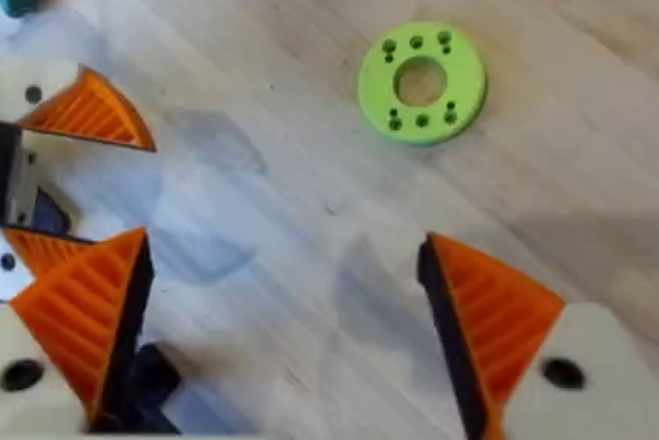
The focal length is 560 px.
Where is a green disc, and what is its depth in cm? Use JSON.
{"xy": [422, 42], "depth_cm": 40.8}
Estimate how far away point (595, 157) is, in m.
0.387
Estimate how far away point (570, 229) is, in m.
0.392
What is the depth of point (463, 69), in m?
0.395
